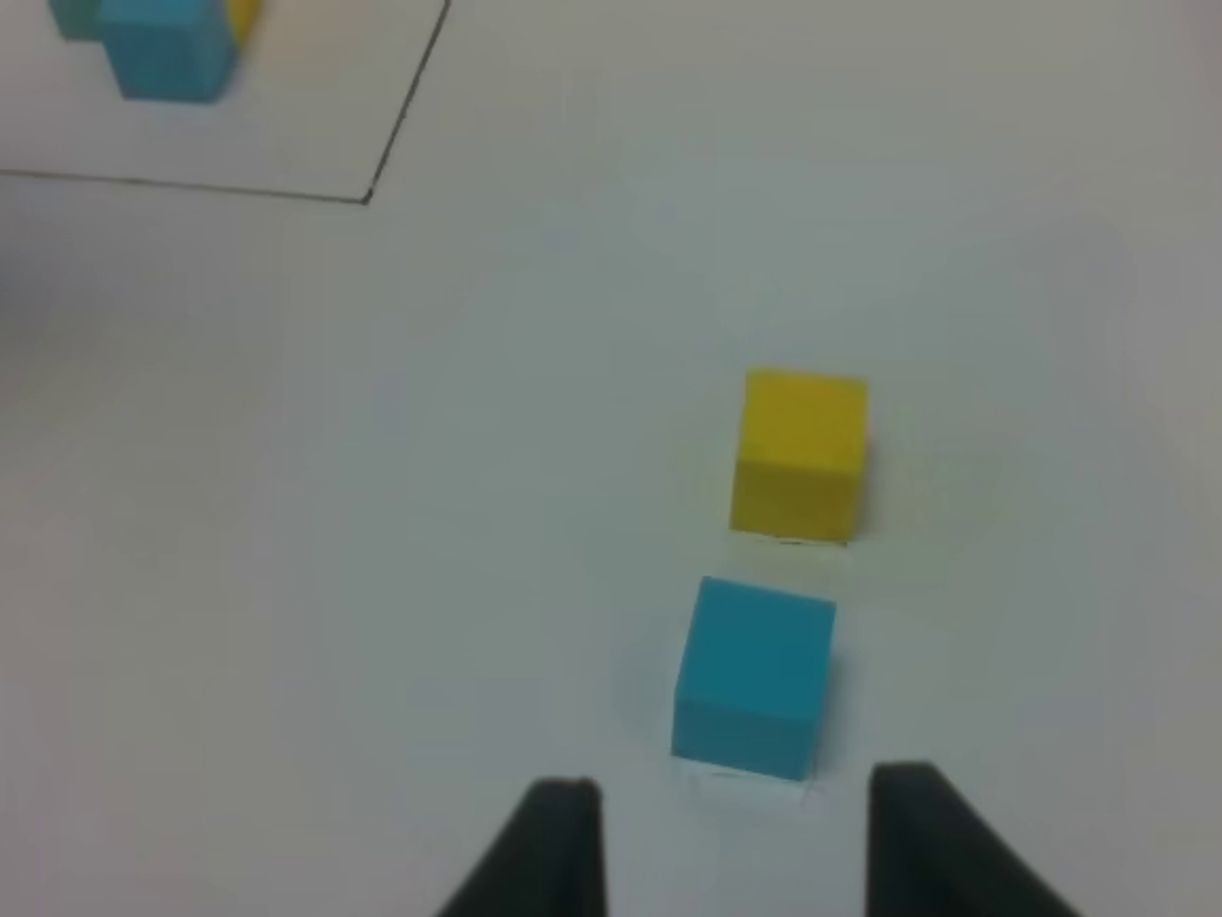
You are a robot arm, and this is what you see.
In this image, the depth of the yellow block near column 801, row 452 is roughly 41.3 centimetres.
To grasp the yellow block near column 801, row 452, the gripper must open about 4.1 centimetres.
The estimated depth of the sky-blue block near column 752, row 672 from the camera is 36.6 centimetres.
